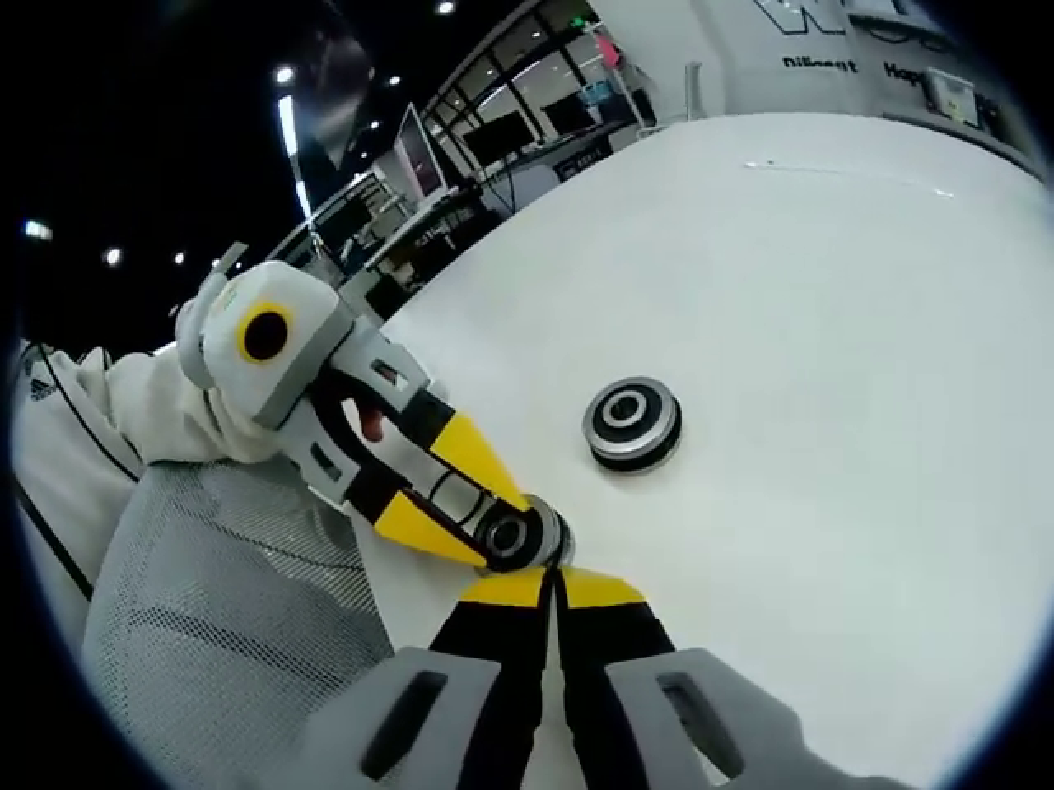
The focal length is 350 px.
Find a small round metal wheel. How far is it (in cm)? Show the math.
Position in the image: (631, 423)
Edges: (583, 424), (680, 424)
Size in pixels = 680 - 583 = 97 px
Actual size ≈ 4.2 cm
Distance = focal length × actual size / size in pixels = 350 × 4.2 / 97 = 15.2 cm
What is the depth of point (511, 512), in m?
0.141
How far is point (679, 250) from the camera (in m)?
0.248
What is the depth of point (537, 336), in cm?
26.4
